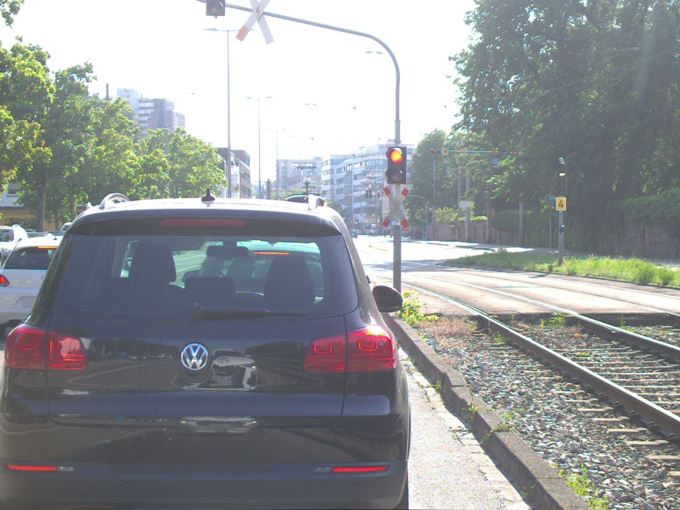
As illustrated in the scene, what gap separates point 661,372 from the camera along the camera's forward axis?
15733 millimetres

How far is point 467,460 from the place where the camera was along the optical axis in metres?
9.84

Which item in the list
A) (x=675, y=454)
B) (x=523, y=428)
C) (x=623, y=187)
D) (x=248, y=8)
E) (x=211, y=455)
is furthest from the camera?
(x=623, y=187)

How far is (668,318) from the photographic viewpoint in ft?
76.5

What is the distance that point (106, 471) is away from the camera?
587cm

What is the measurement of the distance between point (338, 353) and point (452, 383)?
8.49 metres

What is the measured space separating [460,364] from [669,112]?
173 ft

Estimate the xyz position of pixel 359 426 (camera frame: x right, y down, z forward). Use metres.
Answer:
(0.08, 0.69, 5.87)

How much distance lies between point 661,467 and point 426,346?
343 inches

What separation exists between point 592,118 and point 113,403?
63485 millimetres

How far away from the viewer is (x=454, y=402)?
1344cm

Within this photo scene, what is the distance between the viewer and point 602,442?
10.6 metres

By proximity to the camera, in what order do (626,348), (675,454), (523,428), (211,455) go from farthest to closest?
(626,348) > (523,428) > (675,454) > (211,455)

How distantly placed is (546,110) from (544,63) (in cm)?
486

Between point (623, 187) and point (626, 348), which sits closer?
point (626, 348)

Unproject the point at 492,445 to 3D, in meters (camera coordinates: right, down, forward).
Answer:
(1.09, 1.36, 10.45)

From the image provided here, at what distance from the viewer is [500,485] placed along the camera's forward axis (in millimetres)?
8935

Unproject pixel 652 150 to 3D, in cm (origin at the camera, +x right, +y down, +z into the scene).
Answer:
(1560, -518, 7278)

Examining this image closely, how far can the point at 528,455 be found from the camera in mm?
9277

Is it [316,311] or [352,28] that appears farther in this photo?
[352,28]

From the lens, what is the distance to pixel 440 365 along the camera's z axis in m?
15.7

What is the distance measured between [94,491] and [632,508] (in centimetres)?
348
